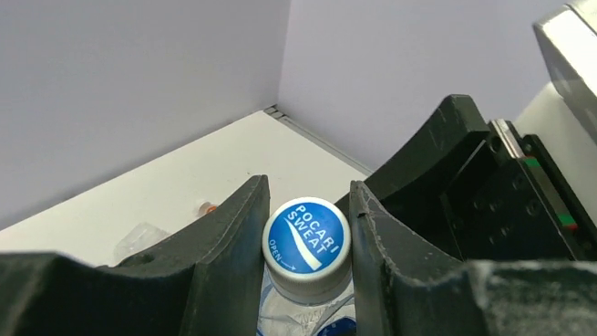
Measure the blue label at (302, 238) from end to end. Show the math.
Physical size ≈ 2.4 cm
Opposite edges: (271, 251), (341, 223)
Apparent size = √((341 − 271)² + (251 − 223)²) = 75 px
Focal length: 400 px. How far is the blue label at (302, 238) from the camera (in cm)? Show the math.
Distance = focal length × physical size / apparent size = 400 × 2.4 / 75 = 12.8 cm
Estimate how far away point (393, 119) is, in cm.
101.3
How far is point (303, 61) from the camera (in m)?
1.123
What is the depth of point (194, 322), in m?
0.065
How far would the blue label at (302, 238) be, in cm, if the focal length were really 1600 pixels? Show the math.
Distance = focal length × physical size / apparent size = 1600 × 2.4 / 75 = 51.2 cm
